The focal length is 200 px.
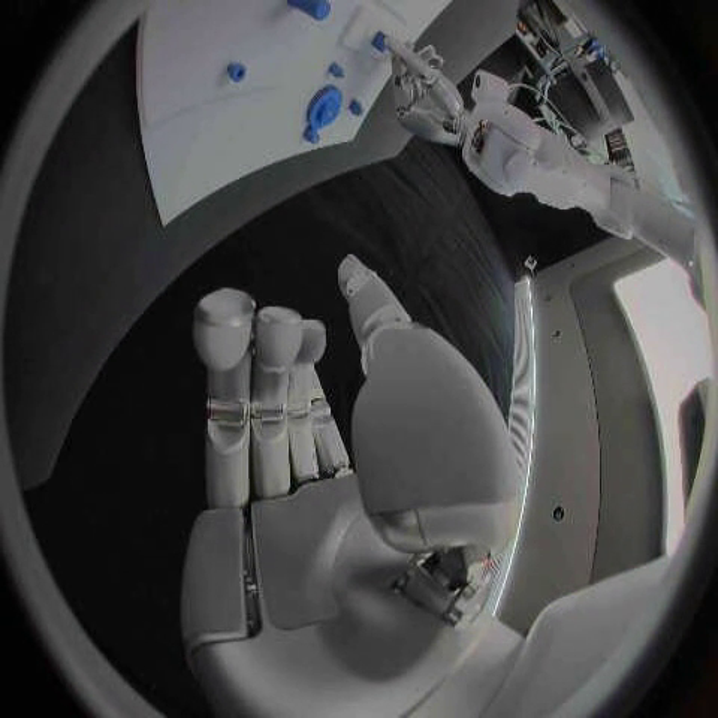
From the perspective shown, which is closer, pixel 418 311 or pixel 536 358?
pixel 418 311

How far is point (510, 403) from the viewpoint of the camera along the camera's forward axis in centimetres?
126.3

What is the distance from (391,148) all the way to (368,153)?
0.15 meters

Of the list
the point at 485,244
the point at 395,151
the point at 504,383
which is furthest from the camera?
the point at 485,244

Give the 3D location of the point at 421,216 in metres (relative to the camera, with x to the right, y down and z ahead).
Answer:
(0.420, -0.715, 1.107)

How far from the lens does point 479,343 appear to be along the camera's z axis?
1126 millimetres

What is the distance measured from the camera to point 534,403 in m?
1.13

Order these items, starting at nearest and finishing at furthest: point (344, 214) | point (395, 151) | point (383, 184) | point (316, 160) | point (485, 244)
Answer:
point (316, 160)
point (395, 151)
point (344, 214)
point (383, 184)
point (485, 244)

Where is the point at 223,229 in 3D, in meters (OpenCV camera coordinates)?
(-0.210, -0.167, 0.260)

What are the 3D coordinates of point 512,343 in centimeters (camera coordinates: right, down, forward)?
(149.7, -11.4, 156.2)

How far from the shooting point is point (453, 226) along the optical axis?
1363 mm

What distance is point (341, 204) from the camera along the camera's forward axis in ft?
2.54

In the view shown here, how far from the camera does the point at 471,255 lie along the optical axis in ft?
4.67

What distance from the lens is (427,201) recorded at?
1.22m

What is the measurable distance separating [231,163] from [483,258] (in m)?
2.05

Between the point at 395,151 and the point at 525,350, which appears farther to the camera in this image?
the point at 525,350

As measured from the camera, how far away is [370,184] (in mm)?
910

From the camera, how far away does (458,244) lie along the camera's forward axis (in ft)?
4.30

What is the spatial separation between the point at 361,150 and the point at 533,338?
2.05 m

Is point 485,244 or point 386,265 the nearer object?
point 386,265

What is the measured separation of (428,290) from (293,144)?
0.85m

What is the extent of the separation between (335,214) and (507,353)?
1.59m

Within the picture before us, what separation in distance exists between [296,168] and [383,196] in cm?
81.7
